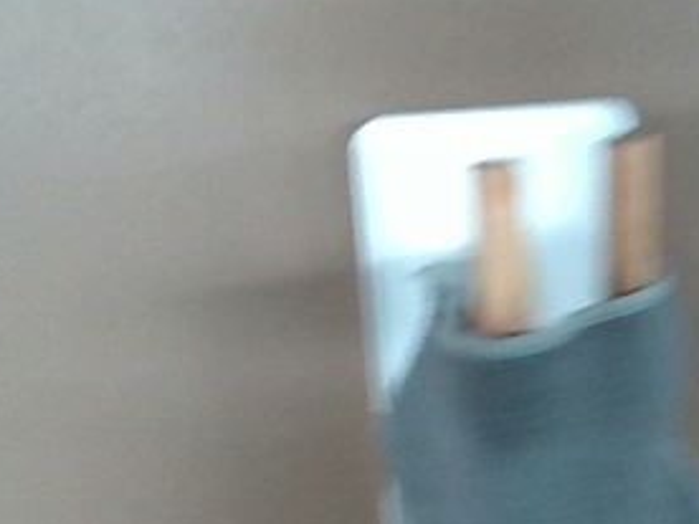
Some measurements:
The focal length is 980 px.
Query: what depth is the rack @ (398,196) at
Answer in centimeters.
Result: About 38.2 cm.
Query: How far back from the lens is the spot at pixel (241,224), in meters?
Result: About 0.391 m.
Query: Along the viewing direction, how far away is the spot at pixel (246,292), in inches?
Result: About 15.6 in.
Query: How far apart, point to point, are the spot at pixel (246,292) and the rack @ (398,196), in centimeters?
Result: About 7.2 cm.
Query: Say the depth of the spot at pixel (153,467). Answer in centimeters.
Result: About 41.5 cm.
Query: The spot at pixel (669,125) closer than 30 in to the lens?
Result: Yes.
